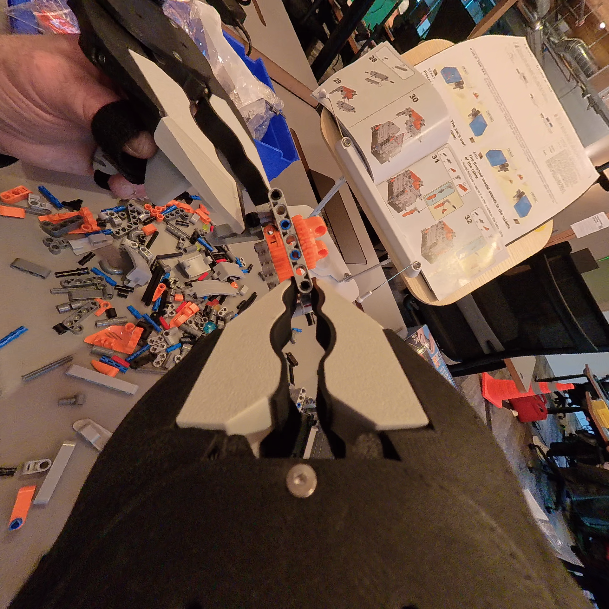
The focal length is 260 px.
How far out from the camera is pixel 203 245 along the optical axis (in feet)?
1.139

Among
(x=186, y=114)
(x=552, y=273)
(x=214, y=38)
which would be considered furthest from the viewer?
(x=552, y=273)

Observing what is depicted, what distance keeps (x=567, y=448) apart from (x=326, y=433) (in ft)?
14.480

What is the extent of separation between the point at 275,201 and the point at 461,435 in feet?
0.396

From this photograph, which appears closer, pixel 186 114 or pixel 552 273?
pixel 186 114

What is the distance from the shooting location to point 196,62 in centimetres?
17.3

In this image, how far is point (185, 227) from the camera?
1.119ft

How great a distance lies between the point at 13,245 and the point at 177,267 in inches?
5.27

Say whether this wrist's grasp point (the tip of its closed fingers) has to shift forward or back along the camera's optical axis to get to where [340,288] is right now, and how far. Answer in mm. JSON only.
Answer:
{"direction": "forward", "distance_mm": 363}

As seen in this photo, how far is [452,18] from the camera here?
138.4cm

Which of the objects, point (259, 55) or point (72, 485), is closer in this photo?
point (72, 485)

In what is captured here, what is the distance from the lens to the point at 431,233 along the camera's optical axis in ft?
1.176

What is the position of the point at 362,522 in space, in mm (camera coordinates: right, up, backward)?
(10, -38, -44)

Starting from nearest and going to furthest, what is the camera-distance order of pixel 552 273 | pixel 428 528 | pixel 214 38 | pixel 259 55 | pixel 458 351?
pixel 428 528
pixel 214 38
pixel 259 55
pixel 552 273
pixel 458 351

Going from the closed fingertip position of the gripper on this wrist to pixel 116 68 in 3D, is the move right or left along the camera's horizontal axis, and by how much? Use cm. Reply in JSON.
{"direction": "left", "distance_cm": 9.1}

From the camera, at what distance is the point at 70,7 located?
0.125 m

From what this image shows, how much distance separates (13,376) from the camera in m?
0.196

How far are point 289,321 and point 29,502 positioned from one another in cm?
23.3

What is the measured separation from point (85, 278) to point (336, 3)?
9.242 feet

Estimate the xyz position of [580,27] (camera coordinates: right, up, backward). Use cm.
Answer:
(506.3, 507.5, -468.6)

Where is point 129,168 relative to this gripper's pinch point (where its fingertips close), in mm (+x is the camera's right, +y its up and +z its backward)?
(-110, 70, -7)

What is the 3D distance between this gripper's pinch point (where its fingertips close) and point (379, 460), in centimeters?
11.1

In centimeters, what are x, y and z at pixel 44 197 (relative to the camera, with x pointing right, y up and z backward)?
(-25.6, 10.6, -25.1)

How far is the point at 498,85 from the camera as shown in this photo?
0.373m

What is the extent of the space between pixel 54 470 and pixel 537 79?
79.2cm

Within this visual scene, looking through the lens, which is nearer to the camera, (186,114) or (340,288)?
(186,114)

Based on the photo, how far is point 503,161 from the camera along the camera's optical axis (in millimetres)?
366
